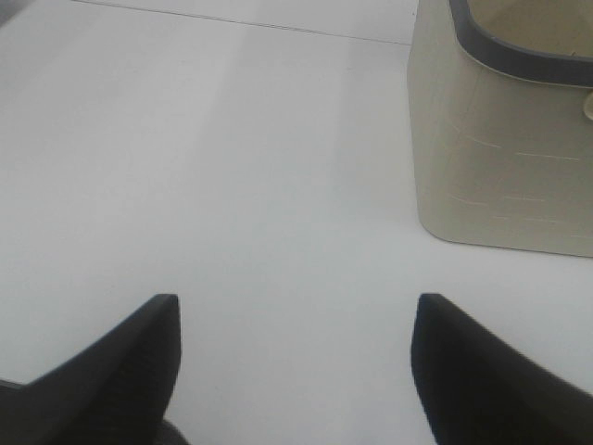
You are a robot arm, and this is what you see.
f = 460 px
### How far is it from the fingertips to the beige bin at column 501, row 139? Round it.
Approx. 28 centimeters.

